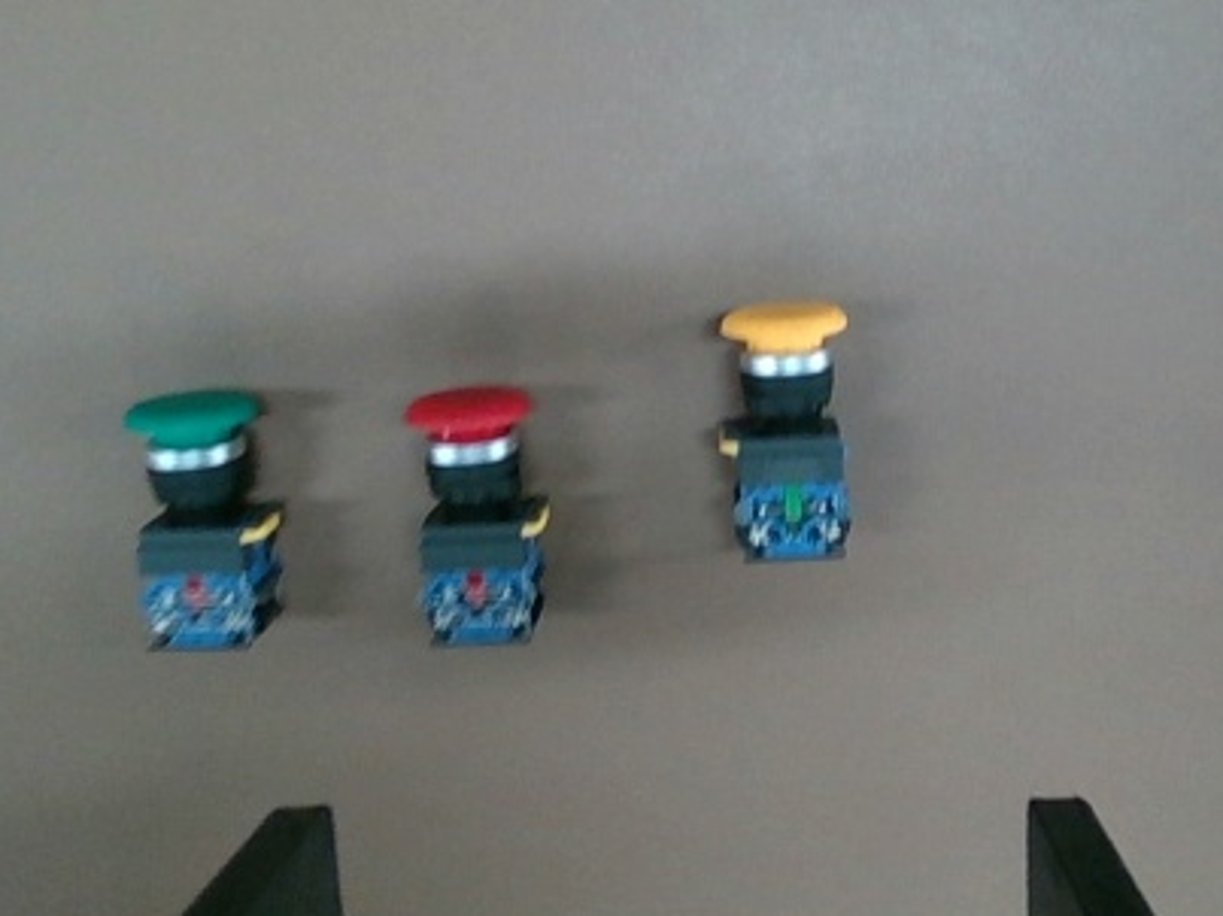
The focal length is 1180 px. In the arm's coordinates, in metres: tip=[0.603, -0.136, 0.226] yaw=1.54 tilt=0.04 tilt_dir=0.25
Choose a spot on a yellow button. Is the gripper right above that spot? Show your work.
Yellow button: pixel (784, 426)
Going straight down, the gripper lands at: (712, 467)
Gap right in the image ≈ 0.022 m
Gap up in the image ≈ 0.017 m
Image right, in the arm's axes = (cos(yaw), sin(yaw)) = (cos(1.54), sin(1.54)) = (0.031, 1.000)
Image up, in the arm's axes = (-sin(yaw), cos(yaw)) = (-1.000, 0.031)
Move = gap right * image right + gap up * image up = 0.022 * (0.031, 1.000) + 0.017 * (-1.000, 0.031) = (-0.016, 0.023) m
Goal = tip + move = (0.603, -0.136) + (-0.016, 0.023) = (0.587, -0.113) m
Distance to move = sqrt((-0.016)^2 + 0.023^2) = 0.028 m
Lined up (within 0.02 m)? 0.028 >= 0.02, so no
